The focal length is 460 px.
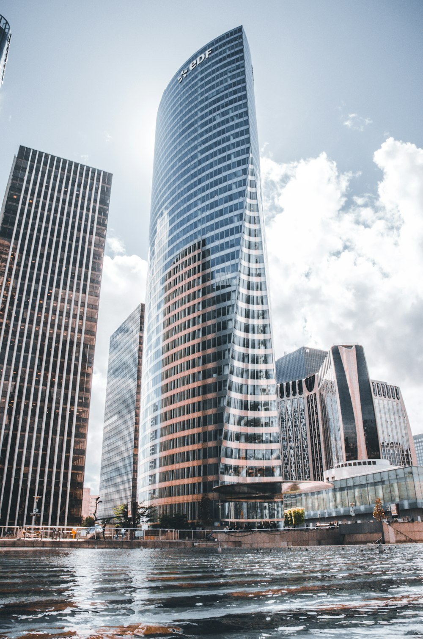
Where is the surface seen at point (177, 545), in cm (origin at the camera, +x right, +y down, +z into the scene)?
(-401, 2629, 5297)

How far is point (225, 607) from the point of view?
27.2 feet

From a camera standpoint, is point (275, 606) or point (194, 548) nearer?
point (275, 606)

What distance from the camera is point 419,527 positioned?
63.7 m

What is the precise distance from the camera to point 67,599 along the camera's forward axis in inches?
367

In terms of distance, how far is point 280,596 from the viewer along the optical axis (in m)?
9.86

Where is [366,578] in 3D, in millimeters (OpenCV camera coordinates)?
(4742, 7933, 13969)

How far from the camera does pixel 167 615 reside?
747cm

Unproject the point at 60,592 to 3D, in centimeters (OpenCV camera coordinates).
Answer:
(-352, 637, 1063)

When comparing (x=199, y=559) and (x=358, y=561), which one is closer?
(x=358, y=561)

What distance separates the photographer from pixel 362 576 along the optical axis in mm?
14750

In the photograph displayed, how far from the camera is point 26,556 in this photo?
31.7 meters

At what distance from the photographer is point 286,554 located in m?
35.7

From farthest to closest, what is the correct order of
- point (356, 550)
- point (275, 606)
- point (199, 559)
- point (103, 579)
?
point (356, 550)
point (199, 559)
point (103, 579)
point (275, 606)

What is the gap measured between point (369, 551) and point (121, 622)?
130ft

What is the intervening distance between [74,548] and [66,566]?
3166 cm

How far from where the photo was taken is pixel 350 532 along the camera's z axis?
61.0 meters

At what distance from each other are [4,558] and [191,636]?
27866 mm

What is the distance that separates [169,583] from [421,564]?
13.1 meters

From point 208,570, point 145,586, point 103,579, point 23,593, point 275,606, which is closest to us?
point 275,606

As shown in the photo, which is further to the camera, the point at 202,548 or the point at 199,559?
the point at 202,548

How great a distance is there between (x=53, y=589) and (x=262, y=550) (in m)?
40.7

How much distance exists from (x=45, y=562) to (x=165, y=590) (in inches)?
646
